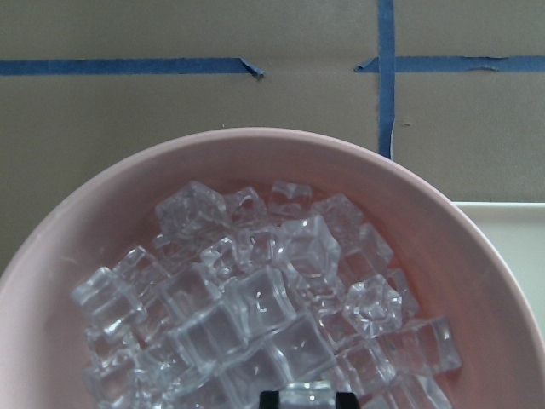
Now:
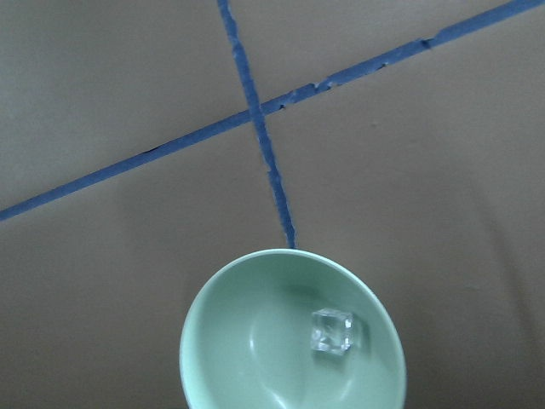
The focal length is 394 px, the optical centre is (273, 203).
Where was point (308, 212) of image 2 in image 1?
out of view
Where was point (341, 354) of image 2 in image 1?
out of view
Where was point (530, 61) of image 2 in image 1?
[40, 127]
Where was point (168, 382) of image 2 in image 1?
out of view
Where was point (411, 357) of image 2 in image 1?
out of view
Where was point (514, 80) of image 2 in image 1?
[20, 139]
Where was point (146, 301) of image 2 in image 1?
out of view
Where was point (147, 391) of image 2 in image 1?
out of view
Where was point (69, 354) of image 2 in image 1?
out of view
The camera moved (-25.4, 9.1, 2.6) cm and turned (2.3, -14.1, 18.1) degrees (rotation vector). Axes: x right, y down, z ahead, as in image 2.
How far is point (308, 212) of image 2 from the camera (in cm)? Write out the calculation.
Same point in image 1: out of view, so can't triangulate
Depth ≈ 28.9 cm
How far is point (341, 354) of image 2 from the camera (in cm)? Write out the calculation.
Same point in image 1: out of view, so can't triangulate
Depth ≈ 26.1 cm
